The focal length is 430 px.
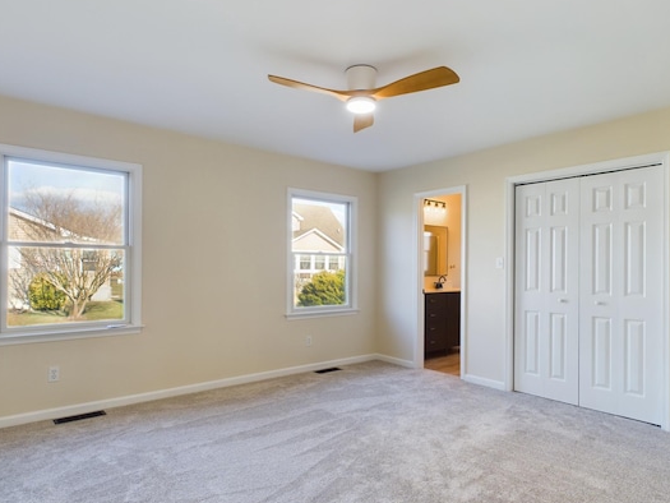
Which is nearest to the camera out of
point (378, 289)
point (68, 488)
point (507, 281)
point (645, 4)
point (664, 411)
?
point (645, 4)

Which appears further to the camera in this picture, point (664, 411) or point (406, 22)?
point (664, 411)

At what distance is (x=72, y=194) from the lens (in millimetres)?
3780

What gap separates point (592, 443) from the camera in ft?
9.89

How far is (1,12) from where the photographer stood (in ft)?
7.61

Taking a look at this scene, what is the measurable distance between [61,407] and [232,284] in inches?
71.3

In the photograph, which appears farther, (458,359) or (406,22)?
(458,359)

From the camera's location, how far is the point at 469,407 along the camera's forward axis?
380 cm

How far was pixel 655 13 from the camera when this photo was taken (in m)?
2.14

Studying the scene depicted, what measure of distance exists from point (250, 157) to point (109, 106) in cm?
148

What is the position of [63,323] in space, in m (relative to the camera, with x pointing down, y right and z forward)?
(0.61, -2.29, 3.68)

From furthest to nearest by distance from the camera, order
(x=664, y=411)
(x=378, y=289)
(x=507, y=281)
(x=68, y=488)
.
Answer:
(x=378, y=289) > (x=507, y=281) > (x=664, y=411) > (x=68, y=488)

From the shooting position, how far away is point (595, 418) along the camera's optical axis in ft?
11.6

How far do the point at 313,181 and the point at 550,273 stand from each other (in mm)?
2840

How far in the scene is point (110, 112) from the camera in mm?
3755

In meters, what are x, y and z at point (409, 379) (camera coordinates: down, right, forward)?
(1.45, 0.84, 4.76)

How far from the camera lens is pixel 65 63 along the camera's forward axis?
2.86m

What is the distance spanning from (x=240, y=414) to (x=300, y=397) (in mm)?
653

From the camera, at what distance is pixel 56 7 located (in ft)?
7.44

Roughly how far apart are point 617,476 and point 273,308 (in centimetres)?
347

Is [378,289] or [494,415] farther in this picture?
[378,289]

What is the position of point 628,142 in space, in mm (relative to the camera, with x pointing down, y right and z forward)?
(-912, 2464, 3538)

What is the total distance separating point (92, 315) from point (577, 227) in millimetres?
4457
